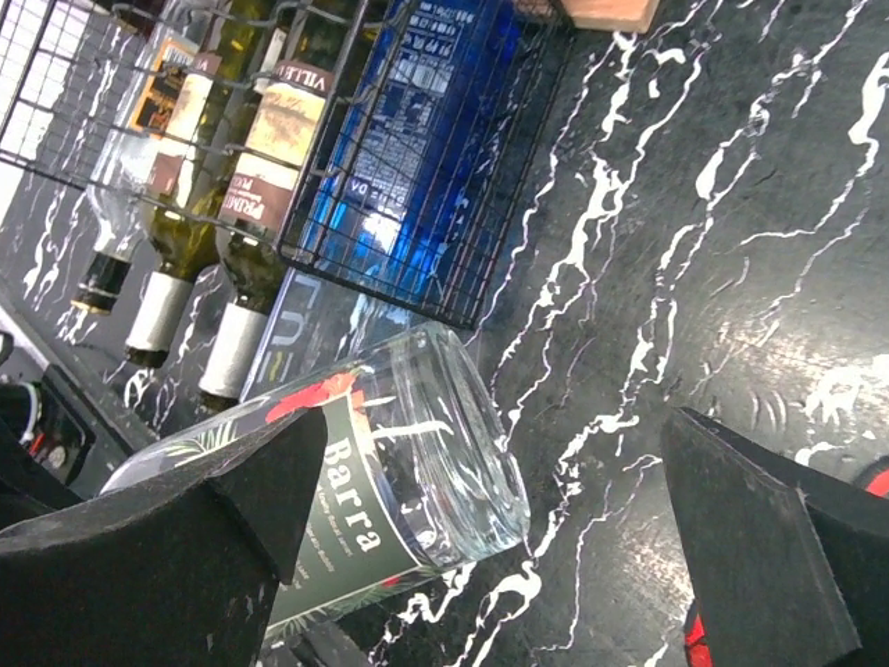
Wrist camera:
> Suppose the blue bottle located at 382,232 were carried across to the other side of the gripper. Would the gripper then be to the left of it, as the camera sees it?
Yes
> If the picture loses rows of pixels from its top, does the wine bottle located at 284,131 outlast the blue bottle located at 382,232?
No
> If you swept your eyes up from the bottom edge of the picture, which of the wine bottle located at 284,131 or the blue bottle located at 382,232 would you come to first?
The blue bottle
